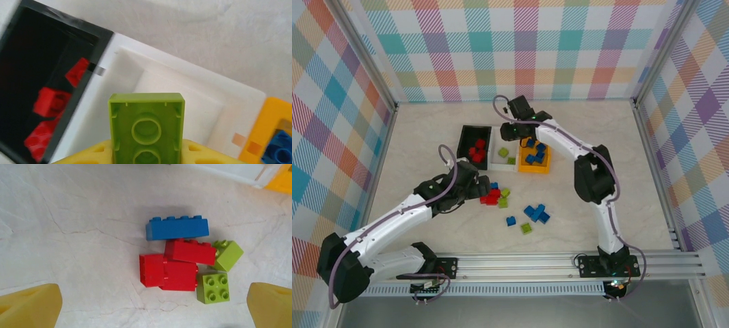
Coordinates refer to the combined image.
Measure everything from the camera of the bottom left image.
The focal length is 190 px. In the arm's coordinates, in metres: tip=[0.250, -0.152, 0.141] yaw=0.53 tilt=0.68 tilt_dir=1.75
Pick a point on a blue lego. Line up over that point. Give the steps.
Blue lego: at (177, 227)
Going straight down, the gripper lands at: (123, 272)
Offset right in the picture ~ 0.051 m
Offset up in the picture ~ 0.048 m
Picture right, in the arm's axes = (cos(yaw), sin(yaw)) = (cos(0.53), sin(0.53)) = (0.863, 0.506)
Picture up, in the arm's axes = (-sin(yaw), cos(yaw)) = (-0.506, 0.863)
Move = offset right * picture right + offset up * picture up = 0.051 * (0.863, 0.506) + 0.048 * (-0.506, 0.863) = (0.020, 0.067) m
New position = tip + move = (0.250, -0.152) + (0.020, 0.067) = (0.270, -0.085) m
Length of the move = sqrt(0.020**2 + 0.067**2) = 0.070 m
Already lined up (within 0.02 m)? 0.070 >= 0.02, so no
